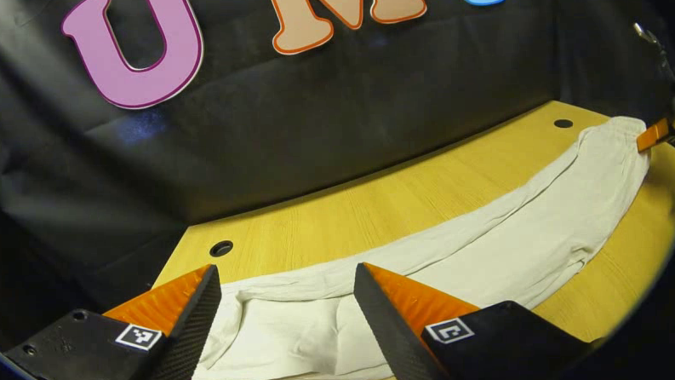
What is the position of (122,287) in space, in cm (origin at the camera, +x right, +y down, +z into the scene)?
(-58.2, 35.3, 55.3)

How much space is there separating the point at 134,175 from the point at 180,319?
0.529 m

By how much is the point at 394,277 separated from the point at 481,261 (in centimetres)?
22.3

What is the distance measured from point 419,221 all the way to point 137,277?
27.94 inches

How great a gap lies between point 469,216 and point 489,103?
14.76 inches

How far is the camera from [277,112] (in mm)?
469

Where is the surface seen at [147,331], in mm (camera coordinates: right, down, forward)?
(-58, 58, 63)

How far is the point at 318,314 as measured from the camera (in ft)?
0.992

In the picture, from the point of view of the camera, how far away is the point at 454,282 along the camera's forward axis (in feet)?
0.923

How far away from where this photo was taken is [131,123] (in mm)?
395

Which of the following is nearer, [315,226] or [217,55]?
[217,55]

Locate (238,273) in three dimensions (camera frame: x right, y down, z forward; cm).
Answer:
(-15.8, 16.5, 42.1)

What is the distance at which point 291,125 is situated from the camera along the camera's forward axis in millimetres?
490

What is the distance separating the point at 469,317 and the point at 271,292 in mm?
315

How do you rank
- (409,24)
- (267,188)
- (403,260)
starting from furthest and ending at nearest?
(267,188) → (409,24) → (403,260)

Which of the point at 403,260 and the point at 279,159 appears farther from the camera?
the point at 279,159

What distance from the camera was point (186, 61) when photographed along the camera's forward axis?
0.363 m

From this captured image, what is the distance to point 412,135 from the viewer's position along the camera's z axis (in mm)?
557

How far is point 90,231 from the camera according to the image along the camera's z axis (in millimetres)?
457

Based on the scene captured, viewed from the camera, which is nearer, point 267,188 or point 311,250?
point 311,250

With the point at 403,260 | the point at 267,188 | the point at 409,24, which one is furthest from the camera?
the point at 267,188

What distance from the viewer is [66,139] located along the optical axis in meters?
0.347

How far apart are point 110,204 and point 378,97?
64.5cm
